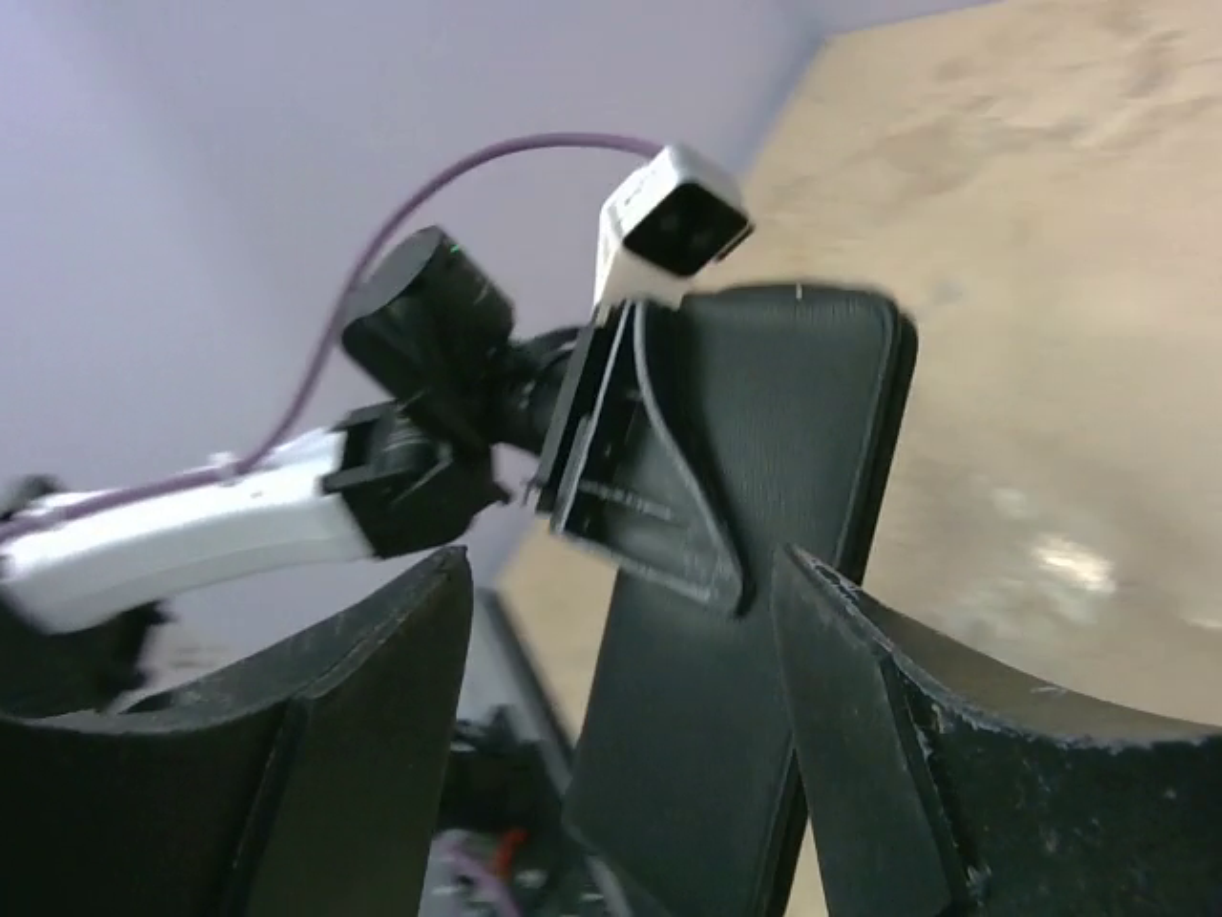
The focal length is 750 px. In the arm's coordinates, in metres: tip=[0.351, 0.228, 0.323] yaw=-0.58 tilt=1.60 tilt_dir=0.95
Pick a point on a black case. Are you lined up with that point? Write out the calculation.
Black case: pixel (783, 381)
Spot straight below the gripper: (1213, 852)
Gap right in the image ~ 0.006 m, after correcting for the viewing angle (in raw pixels, the point is left of the landing spot)
Gap up in the image ~ 0.097 m
Image right, in the arm's axes = (cos(yaw), sin(yaw)) = (cos(-0.58), sin(-0.58)) = (0.836, -0.548)
Image up, in the arm's axes = (-sin(yaw), cos(yaw)) = (0.548, 0.836)
Move = gap right * image right + gap up * image up = 0.006 * (0.836, -0.548) + 0.097 * (0.548, 0.836) = (0.058, 0.078) m
Goal = tip + move = (0.351, 0.228) + (0.058, 0.078) = (0.409, 0.306) m
Distance to move = sqrt(0.058**2 + 0.078**2) = 0.097 m
Lined up (within 0.02 m)? 0.097 >= 0.02, so no
